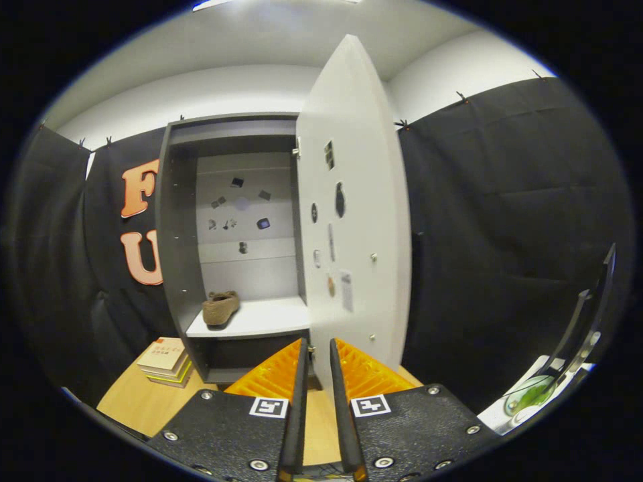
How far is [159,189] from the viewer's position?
0.379m

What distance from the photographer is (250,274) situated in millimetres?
713

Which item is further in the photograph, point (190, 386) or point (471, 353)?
point (471, 353)

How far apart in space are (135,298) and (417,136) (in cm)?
179.1

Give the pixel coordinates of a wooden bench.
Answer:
[138, 402]

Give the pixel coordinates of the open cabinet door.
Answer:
[356,201]

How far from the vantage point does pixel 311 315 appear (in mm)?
478

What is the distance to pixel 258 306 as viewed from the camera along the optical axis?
59.8cm

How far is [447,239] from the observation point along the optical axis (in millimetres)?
948

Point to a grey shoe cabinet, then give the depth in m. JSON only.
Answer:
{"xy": [179, 254], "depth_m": 0.490}

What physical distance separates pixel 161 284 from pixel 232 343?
0.468m

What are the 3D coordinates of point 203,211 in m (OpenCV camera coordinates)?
(-0.402, -0.121, 0.667)

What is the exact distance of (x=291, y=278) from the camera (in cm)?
75.4

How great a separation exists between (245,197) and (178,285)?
1.344 ft

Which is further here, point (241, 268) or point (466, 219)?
point (466, 219)

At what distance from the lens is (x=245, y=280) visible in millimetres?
708

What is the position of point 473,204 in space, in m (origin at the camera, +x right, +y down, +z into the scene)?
(0.696, -0.201, 0.823)

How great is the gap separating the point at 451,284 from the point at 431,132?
924mm

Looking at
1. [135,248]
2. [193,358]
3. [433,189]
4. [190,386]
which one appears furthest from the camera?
[433,189]

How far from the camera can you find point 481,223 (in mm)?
793
